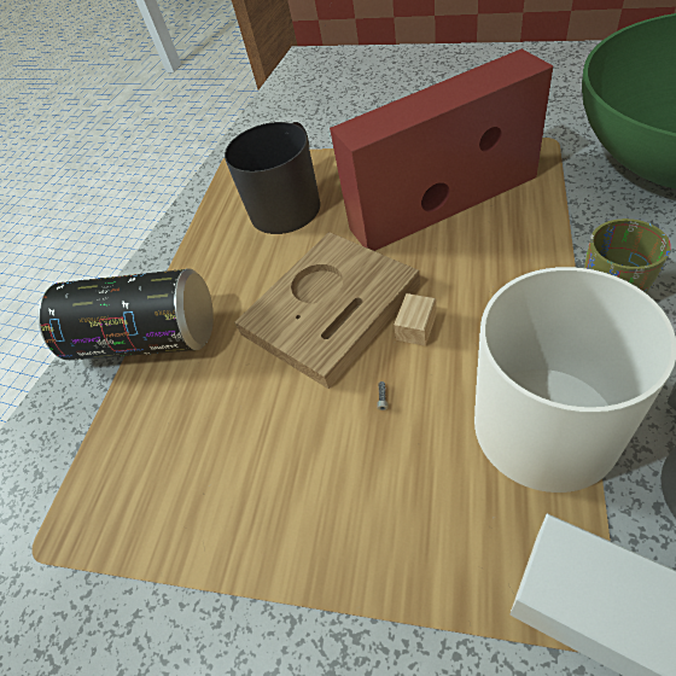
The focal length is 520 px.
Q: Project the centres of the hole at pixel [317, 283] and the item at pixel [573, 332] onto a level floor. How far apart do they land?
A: About 208 mm
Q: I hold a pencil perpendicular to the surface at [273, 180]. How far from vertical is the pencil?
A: About 89°
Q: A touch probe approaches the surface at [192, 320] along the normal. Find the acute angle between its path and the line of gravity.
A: About 90°
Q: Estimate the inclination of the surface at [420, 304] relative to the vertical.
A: About 90°
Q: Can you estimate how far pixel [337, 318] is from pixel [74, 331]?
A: About 204 mm
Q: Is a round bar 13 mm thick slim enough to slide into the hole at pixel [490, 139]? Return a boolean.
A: True
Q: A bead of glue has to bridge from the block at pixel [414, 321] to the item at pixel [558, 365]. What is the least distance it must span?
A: About 57 mm
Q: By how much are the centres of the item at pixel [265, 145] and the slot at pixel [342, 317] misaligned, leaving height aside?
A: About 178 mm
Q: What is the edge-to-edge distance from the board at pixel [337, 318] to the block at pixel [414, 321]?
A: About 7 mm
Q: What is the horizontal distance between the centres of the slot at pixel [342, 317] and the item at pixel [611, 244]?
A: About 209 mm
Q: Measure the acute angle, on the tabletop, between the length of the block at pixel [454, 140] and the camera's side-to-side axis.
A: About 25°
